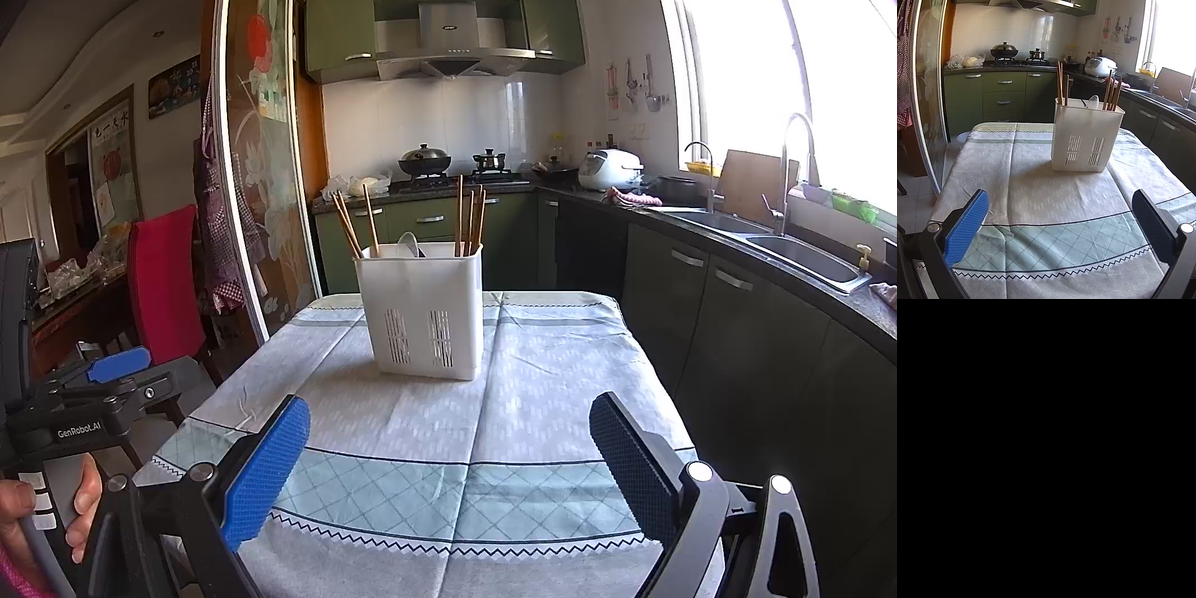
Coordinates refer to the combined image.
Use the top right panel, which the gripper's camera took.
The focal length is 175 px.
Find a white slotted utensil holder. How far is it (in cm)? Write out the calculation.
Location: (1087, 139)
Edges: (1052, 133), (1115, 139)
Apparent size = sqrt((1115 - 1052)**2 + (139 - 133)**2) = 63 px
Actual size ~ 13.8 cm
Distance = focal length * actual size / apparent size = 175 * 13.8 / 63 = 38.3 cm
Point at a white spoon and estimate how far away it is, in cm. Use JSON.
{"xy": [1093, 101], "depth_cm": 38.7}
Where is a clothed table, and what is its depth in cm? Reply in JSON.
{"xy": [1056, 201], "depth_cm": 32.2}
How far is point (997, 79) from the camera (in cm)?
160.6
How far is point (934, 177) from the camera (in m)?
0.882
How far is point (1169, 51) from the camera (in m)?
1.303
